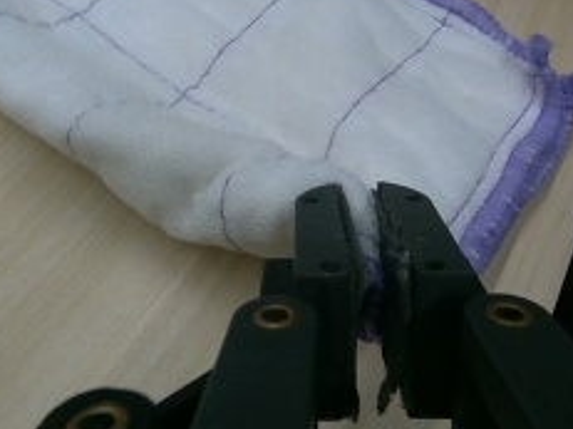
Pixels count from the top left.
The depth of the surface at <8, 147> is 0.147 m.
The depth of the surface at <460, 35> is 0.170 m.
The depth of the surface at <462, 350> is 0.069 m.
